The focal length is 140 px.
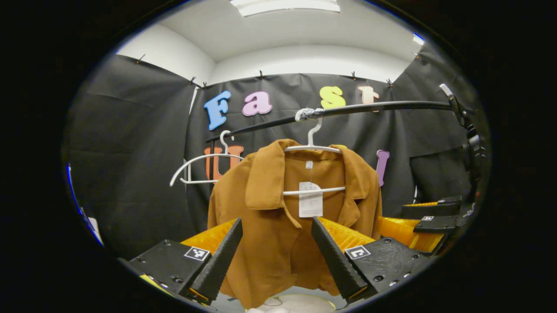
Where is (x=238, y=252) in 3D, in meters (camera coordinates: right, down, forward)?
(-0.071, 0.190, 0.189)

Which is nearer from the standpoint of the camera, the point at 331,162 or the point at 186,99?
the point at 331,162

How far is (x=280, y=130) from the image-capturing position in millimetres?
840

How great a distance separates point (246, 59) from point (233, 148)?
1537 mm

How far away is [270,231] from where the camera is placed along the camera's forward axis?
21.5 cm

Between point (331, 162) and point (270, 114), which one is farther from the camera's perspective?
point (270, 114)

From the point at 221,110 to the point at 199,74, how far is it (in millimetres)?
1105

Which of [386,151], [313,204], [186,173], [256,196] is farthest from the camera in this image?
[186,173]

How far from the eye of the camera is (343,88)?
803 millimetres

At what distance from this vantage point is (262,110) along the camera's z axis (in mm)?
855

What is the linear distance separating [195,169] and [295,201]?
2.817ft

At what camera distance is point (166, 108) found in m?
0.669

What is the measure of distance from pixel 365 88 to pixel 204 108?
4.073 feet

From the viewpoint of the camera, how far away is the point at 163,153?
670 mm

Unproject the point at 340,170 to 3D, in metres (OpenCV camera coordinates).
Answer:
(0.121, 0.025, 0.254)

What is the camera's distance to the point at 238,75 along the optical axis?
4.397 feet

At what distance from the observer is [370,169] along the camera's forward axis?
24.3 centimetres

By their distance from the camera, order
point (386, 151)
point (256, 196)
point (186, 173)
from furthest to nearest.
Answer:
point (186, 173), point (386, 151), point (256, 196)

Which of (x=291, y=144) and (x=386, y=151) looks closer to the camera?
(x=291, y=144)

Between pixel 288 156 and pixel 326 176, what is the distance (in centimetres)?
8.7

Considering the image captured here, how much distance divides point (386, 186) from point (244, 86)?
1265 millimetres

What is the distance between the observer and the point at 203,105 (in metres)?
0.900

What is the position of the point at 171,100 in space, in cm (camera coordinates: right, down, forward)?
(-77.2, -48.3, 69.6)
